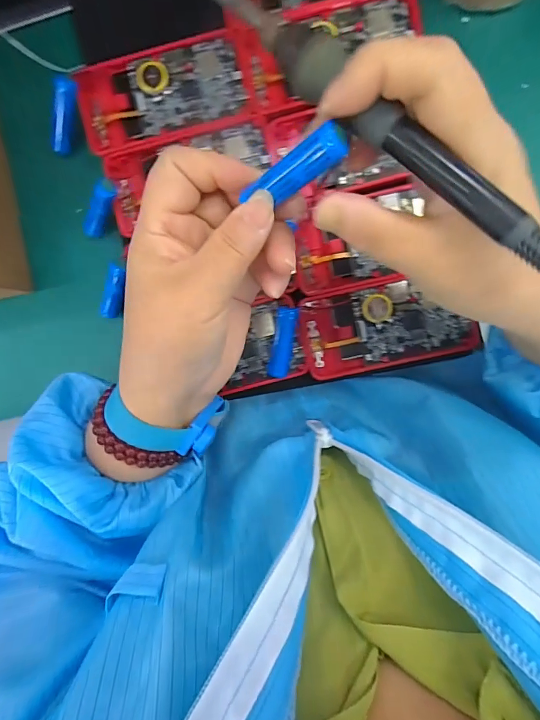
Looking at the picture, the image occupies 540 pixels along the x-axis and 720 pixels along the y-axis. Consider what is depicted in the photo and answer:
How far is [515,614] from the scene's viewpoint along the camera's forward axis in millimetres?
138

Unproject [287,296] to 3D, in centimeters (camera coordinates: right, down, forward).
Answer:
(1.3, -4.7, 28.8)

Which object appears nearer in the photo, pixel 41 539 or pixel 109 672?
pixel 109 672

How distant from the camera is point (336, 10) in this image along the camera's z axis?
0.901 ft

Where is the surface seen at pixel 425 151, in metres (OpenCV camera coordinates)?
(0.057, -0.077, 0.143)

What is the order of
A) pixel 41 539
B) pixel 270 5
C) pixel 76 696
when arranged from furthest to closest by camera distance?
pixel 270 5 > pixel 41 539 > pixel 76 696

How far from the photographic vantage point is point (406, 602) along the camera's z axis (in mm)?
180

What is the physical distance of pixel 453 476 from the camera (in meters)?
0.205

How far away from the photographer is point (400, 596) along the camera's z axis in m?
0.180

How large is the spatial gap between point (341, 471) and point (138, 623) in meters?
0.130

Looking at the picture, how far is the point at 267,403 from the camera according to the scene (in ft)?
1.070

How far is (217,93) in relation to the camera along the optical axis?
284 mm

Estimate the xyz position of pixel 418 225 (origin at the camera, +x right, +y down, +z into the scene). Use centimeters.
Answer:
(6.0, -5.4, 15.6)

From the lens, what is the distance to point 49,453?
8.00 inches

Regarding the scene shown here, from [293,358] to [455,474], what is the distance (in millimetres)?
137

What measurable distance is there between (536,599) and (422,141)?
17.1 centimetres

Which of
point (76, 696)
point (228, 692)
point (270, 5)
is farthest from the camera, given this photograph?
point (270, 5)

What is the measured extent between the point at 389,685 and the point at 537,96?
1.314ft

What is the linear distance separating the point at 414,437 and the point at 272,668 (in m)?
0.151

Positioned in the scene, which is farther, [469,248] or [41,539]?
[41,539]

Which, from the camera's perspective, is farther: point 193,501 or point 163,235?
point 193,501

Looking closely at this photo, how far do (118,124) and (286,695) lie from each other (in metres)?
0.354

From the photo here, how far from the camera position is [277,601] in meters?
0.150
